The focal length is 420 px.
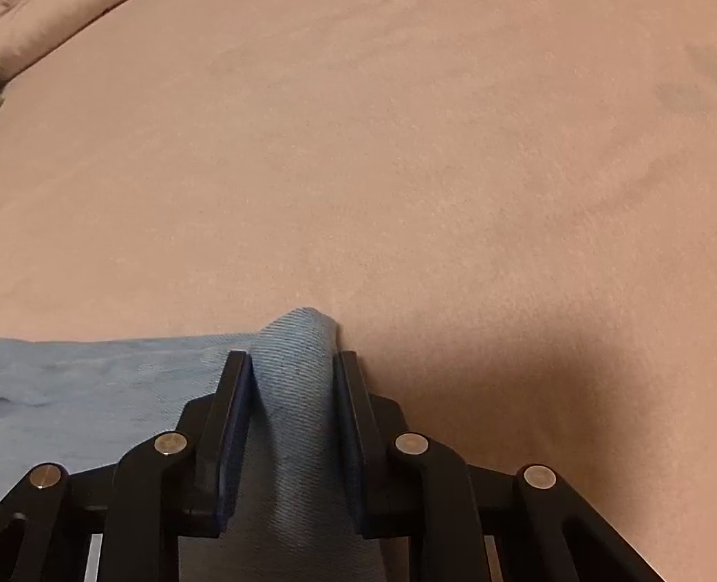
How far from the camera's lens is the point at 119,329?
0.490 feet

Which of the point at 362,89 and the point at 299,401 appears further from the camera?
the point at 362,89

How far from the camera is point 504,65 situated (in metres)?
0.159

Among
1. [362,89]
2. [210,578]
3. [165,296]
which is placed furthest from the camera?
[362,89]

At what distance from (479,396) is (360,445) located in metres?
0.042

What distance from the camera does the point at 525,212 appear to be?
128mm

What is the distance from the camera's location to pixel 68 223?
19.1cm

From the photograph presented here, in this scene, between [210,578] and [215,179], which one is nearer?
[210,578]

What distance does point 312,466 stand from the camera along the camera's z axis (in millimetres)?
99

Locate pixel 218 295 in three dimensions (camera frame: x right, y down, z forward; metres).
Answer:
(-0.049, 0.002, 0.144)

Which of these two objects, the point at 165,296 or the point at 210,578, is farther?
the point at 165,296

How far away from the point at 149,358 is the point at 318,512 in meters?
0.078

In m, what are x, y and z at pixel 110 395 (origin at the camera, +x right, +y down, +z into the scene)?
(-0.083, 0.038, 0.124)

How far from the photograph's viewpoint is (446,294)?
0.124 m

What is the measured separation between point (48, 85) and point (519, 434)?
0.493 m

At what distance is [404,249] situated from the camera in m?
0.134

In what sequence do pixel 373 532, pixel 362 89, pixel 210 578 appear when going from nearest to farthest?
pixel 373 532 < pixel 210 578 < pixel 362 89

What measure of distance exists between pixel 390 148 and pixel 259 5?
0.618 feet

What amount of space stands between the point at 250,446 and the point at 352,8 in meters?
0.232

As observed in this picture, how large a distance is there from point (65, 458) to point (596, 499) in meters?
0.169

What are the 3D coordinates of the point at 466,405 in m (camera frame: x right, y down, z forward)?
(0.029, 0.031, 0.109)

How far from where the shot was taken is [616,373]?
100 mm

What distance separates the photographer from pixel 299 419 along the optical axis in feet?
0.332
